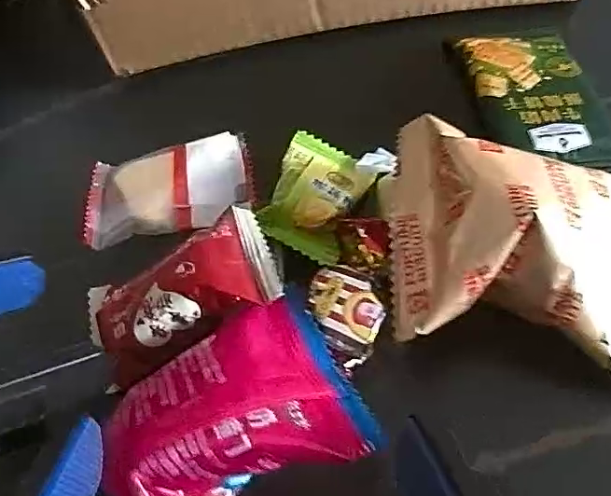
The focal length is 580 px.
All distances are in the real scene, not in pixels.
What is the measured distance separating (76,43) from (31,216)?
13.8 centimetres

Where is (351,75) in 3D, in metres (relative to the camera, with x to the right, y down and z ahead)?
(0.020, -0.072, 0.233)

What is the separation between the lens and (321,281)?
15.5 centimetres

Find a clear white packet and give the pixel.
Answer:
[171, 187]

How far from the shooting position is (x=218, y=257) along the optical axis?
157 mm

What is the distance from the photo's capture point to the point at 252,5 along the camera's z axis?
0.781 ft

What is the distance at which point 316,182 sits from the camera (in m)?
0.186

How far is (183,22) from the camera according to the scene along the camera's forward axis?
0.793 feet

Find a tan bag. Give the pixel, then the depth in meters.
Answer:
[511, 239], 0.131 meters

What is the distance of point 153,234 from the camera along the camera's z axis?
198mm

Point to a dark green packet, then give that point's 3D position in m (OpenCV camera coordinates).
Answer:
[539,99], at (0.085, -0.053, 0.191)

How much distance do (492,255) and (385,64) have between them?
0.422ft

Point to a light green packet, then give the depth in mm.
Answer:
(320, 187), 185 mm

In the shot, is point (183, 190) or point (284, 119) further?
point (284, 119)

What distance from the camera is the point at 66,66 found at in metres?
0.289

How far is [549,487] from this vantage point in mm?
128

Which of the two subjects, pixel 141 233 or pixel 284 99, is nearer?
pixel 141 233

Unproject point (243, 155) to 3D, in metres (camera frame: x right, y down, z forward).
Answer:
(-0.023, -0.035, 0.214)

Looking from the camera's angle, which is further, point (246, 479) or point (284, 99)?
point (284, 99)

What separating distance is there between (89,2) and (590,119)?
0.693 ft

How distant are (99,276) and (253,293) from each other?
0.072 metres

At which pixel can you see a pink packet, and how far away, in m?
(241, 425), 0.119 m

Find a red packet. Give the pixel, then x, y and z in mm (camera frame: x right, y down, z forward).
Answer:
(185,295), at (-33, 13, 155)
